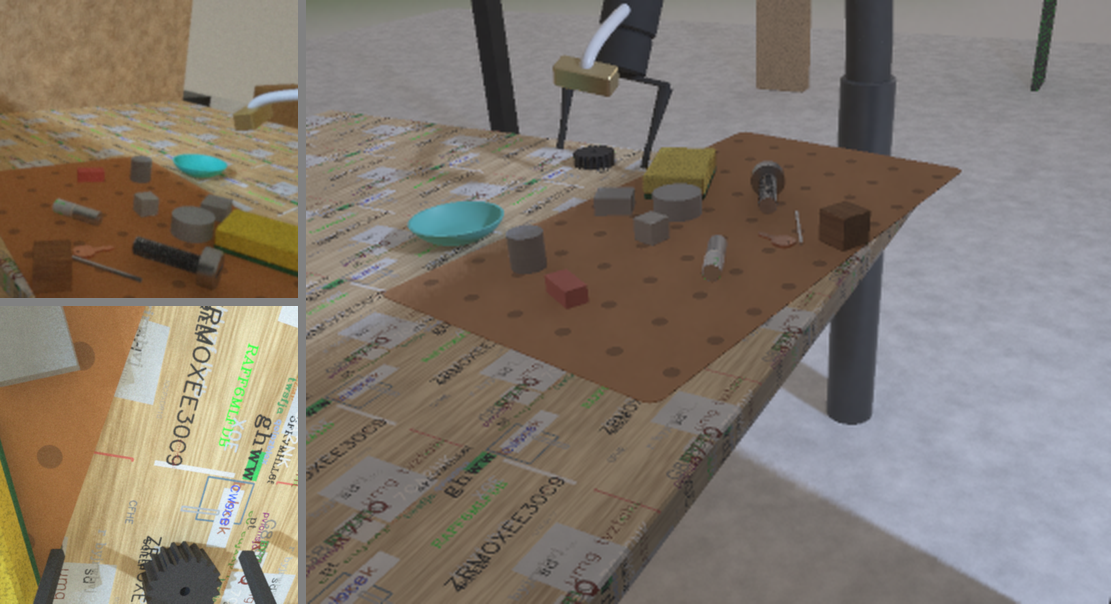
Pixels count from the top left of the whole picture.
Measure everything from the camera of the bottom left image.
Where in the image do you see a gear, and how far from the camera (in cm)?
(180, 574), 14.3 cm

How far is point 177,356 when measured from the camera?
0.12 m

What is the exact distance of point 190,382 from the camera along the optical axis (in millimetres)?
130

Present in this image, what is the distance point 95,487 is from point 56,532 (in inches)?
1.44

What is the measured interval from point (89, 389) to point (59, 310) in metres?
0.04

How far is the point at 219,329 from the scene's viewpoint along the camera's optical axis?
0.13 metres

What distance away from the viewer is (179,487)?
146 mm

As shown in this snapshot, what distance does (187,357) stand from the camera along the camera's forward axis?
126 mm

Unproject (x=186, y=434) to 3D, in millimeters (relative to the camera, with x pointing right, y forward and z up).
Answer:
(23, 138, 12)

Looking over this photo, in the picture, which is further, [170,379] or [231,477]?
[231,477]

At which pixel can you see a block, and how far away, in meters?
[16,342], 0.088 meters

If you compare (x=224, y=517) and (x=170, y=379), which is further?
(x=224, y=517)

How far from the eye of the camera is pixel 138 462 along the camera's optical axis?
0.444 ft

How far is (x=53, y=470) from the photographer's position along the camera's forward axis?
12.4 cm

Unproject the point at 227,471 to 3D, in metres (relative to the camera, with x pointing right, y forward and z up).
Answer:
(0.052, 0.151, -0.011)

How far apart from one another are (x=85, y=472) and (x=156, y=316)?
93 millimetres

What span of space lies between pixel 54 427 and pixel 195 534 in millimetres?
117

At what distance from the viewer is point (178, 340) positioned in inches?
4.82
